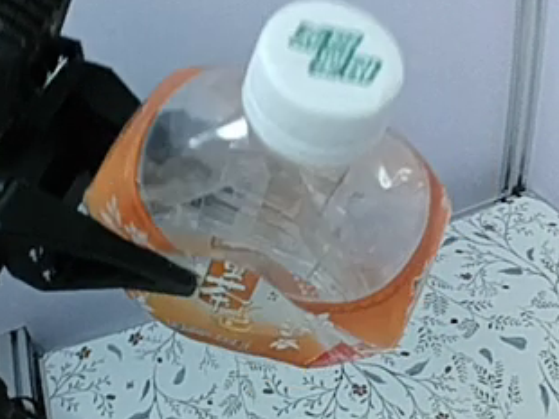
The width across the white cap works out to 27 mm.
The z-distance from the camera to the bottle is 151 mm.
In this image, the depth of the white cap is roughly 109 mm.
